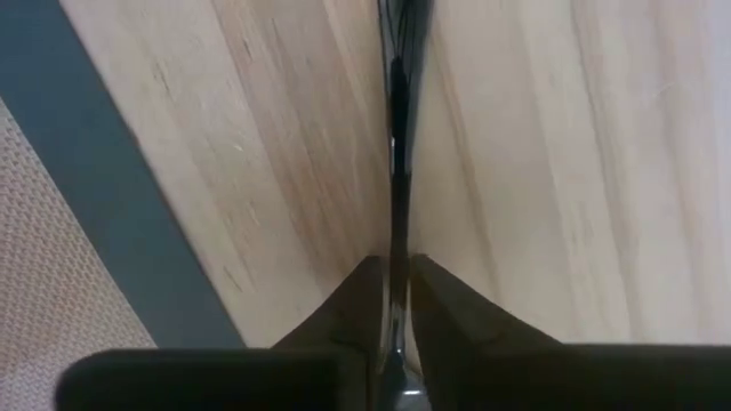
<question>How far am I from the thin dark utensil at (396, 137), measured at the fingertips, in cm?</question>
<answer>roughly 4.0 centimeters</answer>
